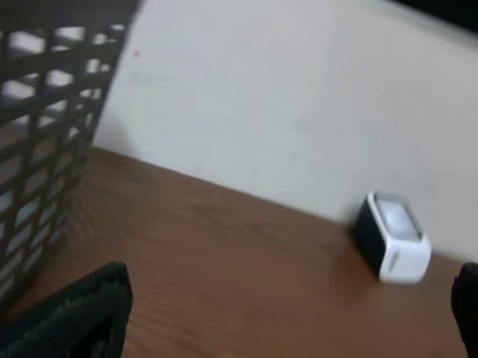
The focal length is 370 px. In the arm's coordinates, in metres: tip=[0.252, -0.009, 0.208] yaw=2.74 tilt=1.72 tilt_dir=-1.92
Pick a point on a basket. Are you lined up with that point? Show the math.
Basket: pixel (5, 107)
Spot straight below the gripper: below the picture
Offset right in the picture ≈ -0.131 m
Offset up in the picture ≈ 0.083 m
Picture right, in the arm's axes = (cos(yaw), sin(yaw)) = (cos(2.74), sin(2.74)) = (-0.920, 0.391)
Picture up, in the arm's axes = (-sin(yaw), cos(yaw)) = (-0.391, -0.920)
Move = offset right · picture right + offset up · picture up = -0.131 · (-0.920, 0.391) + 0.083 · (-0.391, -0.920) = (0.088, -0.128) m
New position = tip + move = (0.252, -0.009) + (0.088, -0.128) = (0.340, -0.137) m
Length of the move = √(0.088² + (-0.128)²) = 0.155 m
Lined up (within 0.02 m)? 0.155 ≥ 0.02, so no
